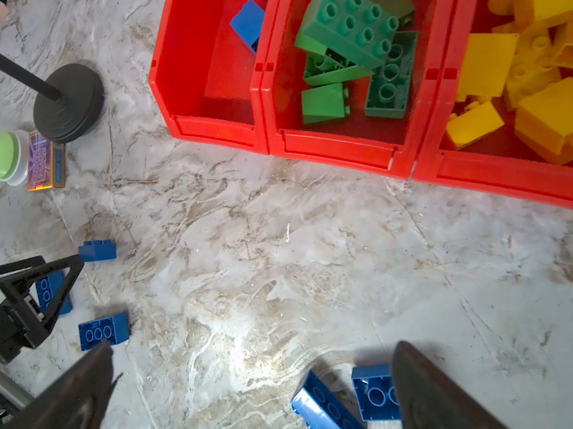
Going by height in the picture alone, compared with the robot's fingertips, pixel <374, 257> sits higher.
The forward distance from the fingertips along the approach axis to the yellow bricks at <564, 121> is 0.116 m.
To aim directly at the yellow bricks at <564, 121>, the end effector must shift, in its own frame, up.
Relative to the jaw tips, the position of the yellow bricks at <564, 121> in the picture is higher.
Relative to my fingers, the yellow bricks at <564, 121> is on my right.
